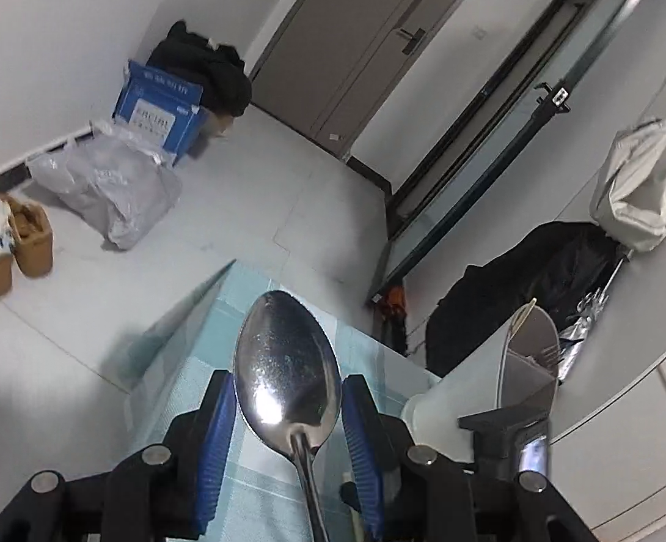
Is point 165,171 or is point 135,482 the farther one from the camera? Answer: Of point 165,171 and point 135,482, the more remote from the camera is point 165,171.
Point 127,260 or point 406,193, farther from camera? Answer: When point 127,260 and point 406,193 are compared by camera distance, the farther is point 406,193.
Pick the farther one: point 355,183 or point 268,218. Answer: Checking point 355,183 against point 268,218, the farther from the camera turns out to be point 355,183.
